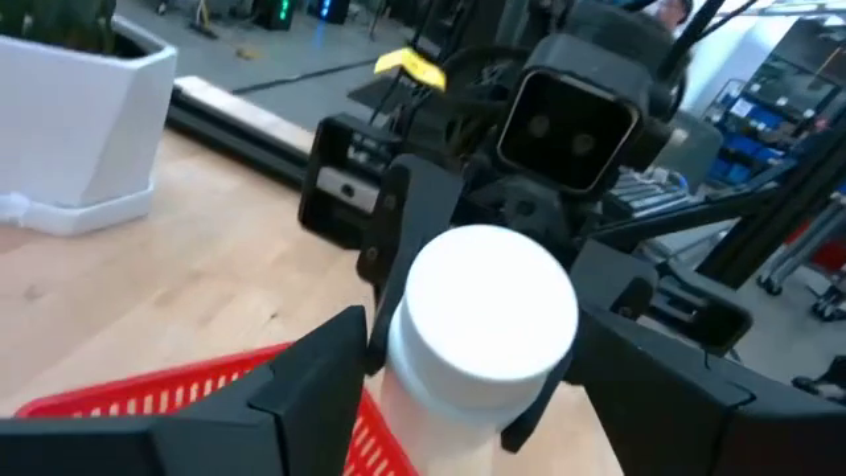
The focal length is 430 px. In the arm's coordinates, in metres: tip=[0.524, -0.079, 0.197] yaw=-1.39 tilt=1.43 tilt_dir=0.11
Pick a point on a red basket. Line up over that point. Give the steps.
Red basket: at (151, 394)
Going straight down, the gripper lands at: (466, 317)
Gap right in the picture ≈ -0.093 m
Gap up in the picture ≈ 0.063 m (as if seen from straight overhead; perspective puts the point's pixel below the landing spot)
Picture right, in the arm's axes = (cos(yaw), sin(yaw)) = (cos(-1.39), sin(-1.39)) = (0.180, -0.984)
Picture up, in the arm's axes = (-sin(yaw), cos(yaw)) = (0.984, 0.180)
Move = gap right * picture right + gap up * picture up = -0.093 * (0.180, -0.984) + 0.063 * (0.984, 0.180) = (0.045, 0.103) m
New position = tip + move = (0.524, -0.079) + (0.045, 0.103) = (0.569, 0.024) m
Length of the move = sqrt(0.045^2 + 0.103^2) = 0.112 m
Lined up to begin with (within 0.02 m)? 0.112 >= 0.02, so no
